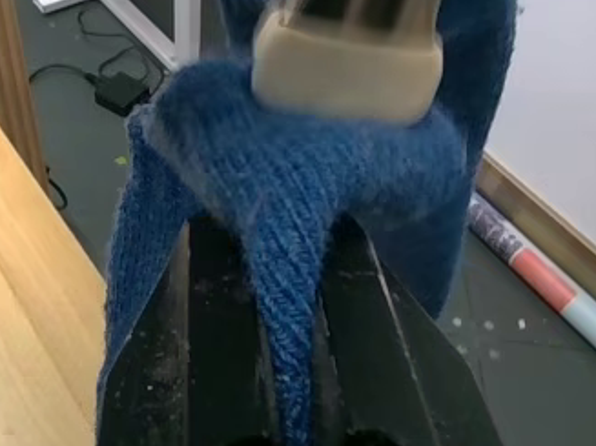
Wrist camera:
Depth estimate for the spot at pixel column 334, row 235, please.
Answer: about 8.1 cm
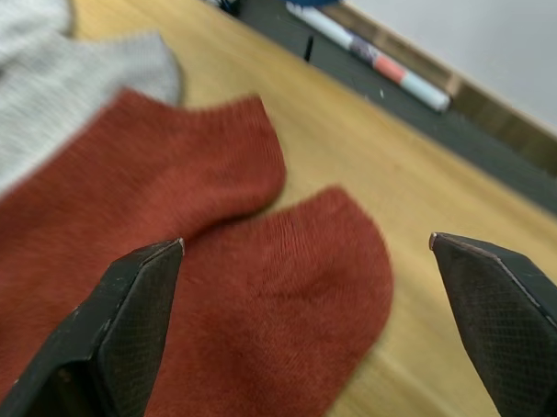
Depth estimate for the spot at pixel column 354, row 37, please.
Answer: about 104.5 cm
